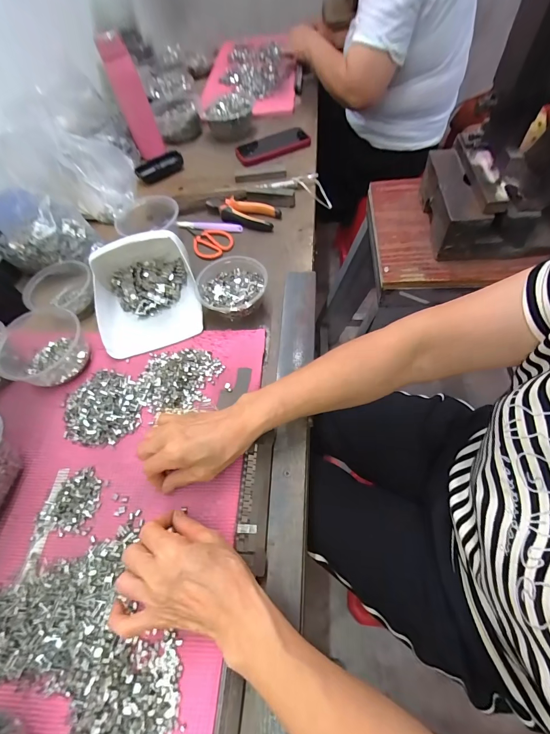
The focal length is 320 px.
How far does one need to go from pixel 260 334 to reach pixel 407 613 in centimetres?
41.9

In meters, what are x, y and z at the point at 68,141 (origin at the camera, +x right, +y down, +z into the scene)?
(-0.401, -0.439, 0.630)

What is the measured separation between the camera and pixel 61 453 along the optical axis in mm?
412

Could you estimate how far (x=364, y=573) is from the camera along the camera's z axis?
17.95 inches

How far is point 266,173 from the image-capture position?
27.64 inches

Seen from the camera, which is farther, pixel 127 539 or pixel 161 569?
pixel 127 539

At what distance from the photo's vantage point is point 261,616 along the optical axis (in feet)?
0.846

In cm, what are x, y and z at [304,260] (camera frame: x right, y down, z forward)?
(5.1, -18.2, 55.7)

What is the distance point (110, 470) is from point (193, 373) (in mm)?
153

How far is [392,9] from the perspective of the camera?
712 mm

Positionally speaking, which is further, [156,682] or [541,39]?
[541,39]

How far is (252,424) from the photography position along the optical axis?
0.332m

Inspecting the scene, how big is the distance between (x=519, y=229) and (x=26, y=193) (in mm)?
798

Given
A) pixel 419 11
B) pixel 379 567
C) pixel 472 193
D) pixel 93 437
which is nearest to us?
pixel 93 437

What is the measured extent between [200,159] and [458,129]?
1.181 m

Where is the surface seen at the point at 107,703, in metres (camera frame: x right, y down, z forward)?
(-0.142, 0.284, 0.274)

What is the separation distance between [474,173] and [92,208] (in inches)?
28.48

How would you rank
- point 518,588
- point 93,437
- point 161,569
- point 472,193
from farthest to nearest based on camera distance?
point 472,193, point 93,437, point 161,569, point 518,588

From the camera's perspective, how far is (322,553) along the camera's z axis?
0.474 meters

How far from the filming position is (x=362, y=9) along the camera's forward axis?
0.747 metres

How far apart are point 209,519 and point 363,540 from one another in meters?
0.256

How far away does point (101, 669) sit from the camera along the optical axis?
0.288 meters

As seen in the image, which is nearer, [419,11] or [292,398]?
[292,398]
